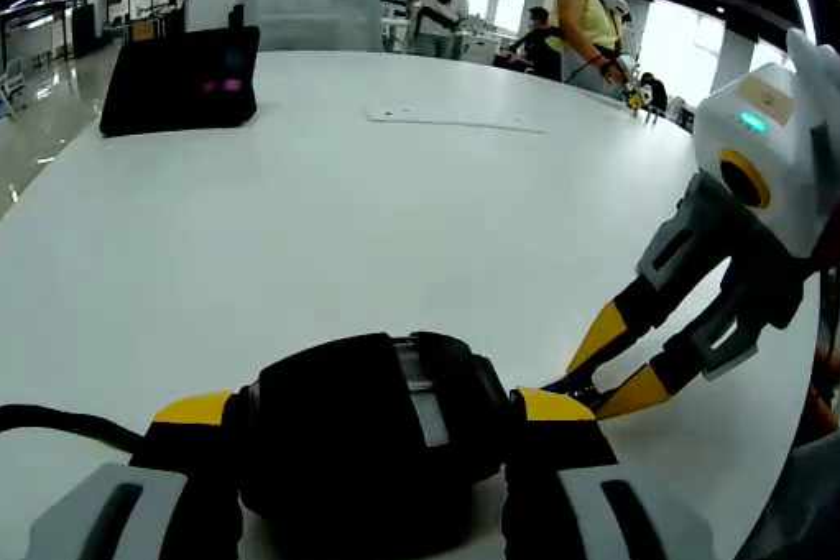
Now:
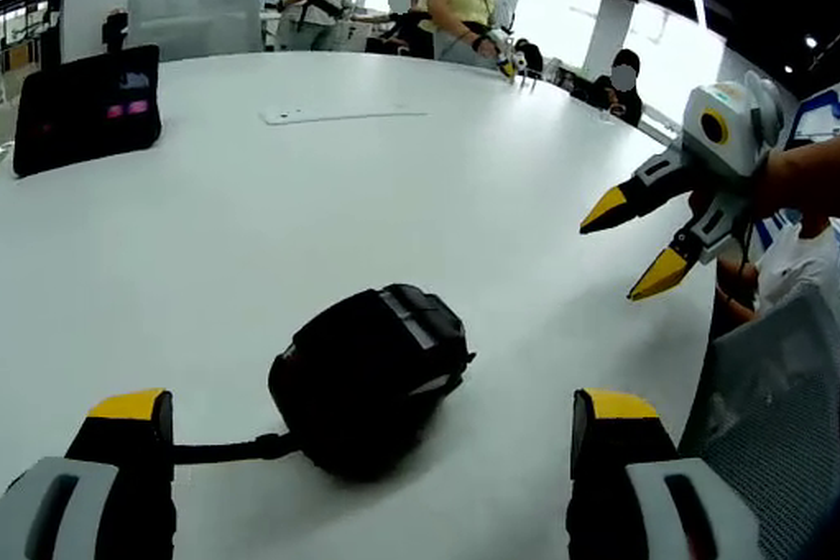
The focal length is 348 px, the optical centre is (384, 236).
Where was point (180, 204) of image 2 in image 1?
[250, 187]
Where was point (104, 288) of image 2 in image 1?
[145, 257]
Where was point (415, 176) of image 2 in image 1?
[517, 197]
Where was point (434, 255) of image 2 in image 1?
[520, 292]
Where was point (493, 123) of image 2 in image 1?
[612, 154]
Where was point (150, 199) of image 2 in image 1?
[222, 177]
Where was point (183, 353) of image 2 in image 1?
[196, 344]
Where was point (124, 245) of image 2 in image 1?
[179, 218]
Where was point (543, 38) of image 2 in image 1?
[667, 75]
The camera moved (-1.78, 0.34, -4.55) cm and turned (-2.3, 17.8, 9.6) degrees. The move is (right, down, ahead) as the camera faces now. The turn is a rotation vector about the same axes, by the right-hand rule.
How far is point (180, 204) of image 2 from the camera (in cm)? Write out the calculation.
In image 1: (250, 187)
Lens distortion: too large to triangulate
Estimated depth ≈ 28.5 cm
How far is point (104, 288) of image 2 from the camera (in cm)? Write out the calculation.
In image 1: (145, 257)
Lens distortion: too large to triangulate
Estimated depth ≈ 19.3 cm
